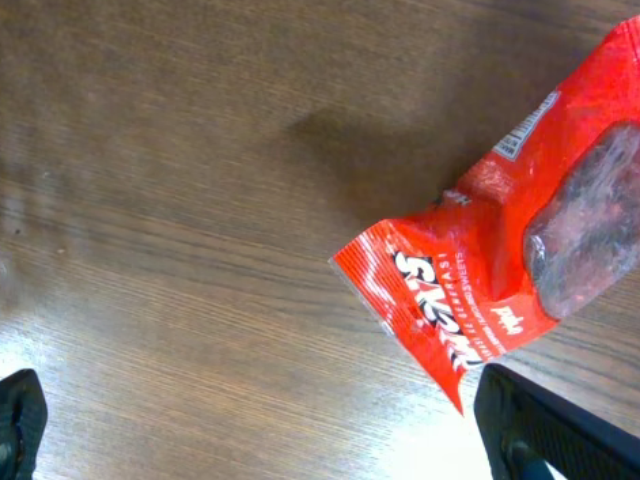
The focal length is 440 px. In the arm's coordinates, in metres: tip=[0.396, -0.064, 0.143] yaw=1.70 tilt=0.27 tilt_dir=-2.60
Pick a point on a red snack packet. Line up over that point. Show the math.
Red snack packet: at (472, 271)
Where the gripper would land: (292, 241)
Offset right in the picture ≈ 0.077 m
Offset up in the picture ≈ 0.002 m
Picture right, in the arm's axes = (cos(yaw), sin(yaw)) = (cos(1.70), sin(1.70)) = (-0.129, 0.992)
Picture up, in the arm's axes = (-sin(yaw), cos(yaw)) = (-0.992, -0.129)
Move = offset right × picture right + offset up × picture up = 0.077 × (-0.129, 0.992) + 0.002 × (-0.992, -0.129) = (-0.012, 0.076) m
Target = tip + move = (0.396, -0.064) + (-0.012, 0.076) = (0.384, 0.012) m
Distance to move = √((-0.012)² + 0.076²) = 0.077 m
Lined up before moving (within 0.02 m)? 0.077 ≥ 0.02, so no
